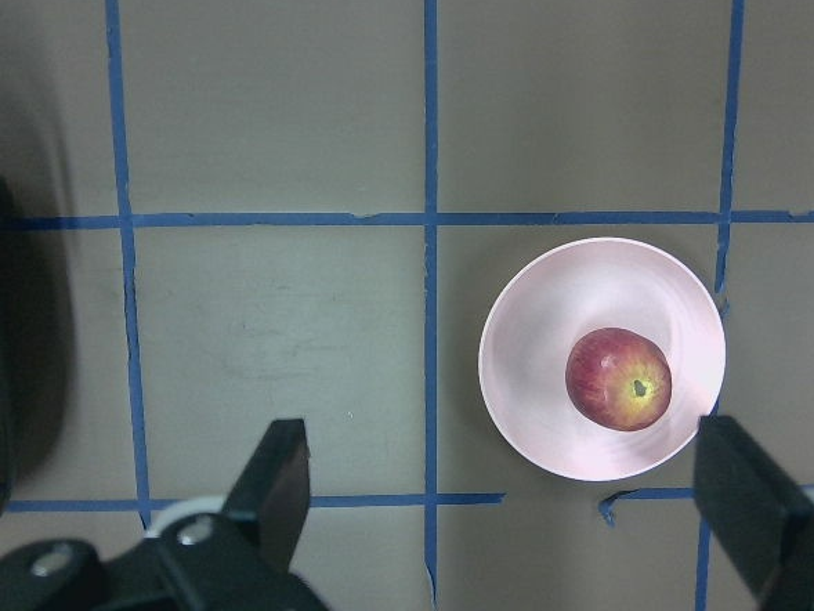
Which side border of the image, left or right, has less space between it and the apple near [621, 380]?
right

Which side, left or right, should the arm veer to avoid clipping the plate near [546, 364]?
left

